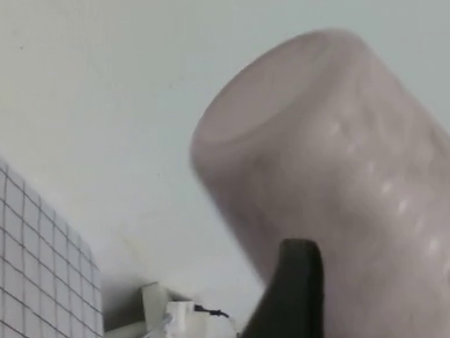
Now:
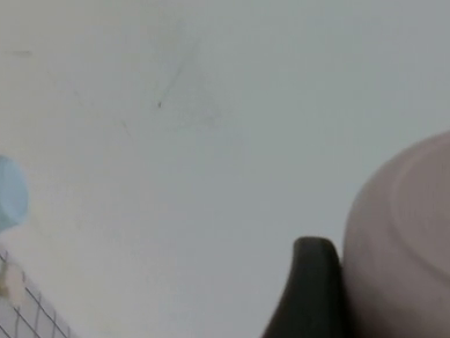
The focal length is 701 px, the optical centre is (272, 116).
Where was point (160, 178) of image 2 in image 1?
[120, 46]
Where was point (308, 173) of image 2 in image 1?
[273, 37]
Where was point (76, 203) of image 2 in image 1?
[35, 72]
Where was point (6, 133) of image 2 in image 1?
out of view
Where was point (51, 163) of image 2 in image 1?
[4, 31]
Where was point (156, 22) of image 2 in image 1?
out of view
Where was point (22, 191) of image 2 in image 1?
out of view
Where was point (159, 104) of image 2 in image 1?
out of view
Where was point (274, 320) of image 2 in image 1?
on the gripper
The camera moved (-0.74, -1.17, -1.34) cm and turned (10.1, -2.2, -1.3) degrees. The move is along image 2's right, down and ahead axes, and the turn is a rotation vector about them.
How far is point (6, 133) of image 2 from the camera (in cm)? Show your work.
Same point in image 1: out of view, so can't triangulate
Depth ≈ 59.0 cm
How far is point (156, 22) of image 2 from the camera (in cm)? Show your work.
Same point in image 1: out of view, so can't triangulate
Depth ≈ 55.7 cm
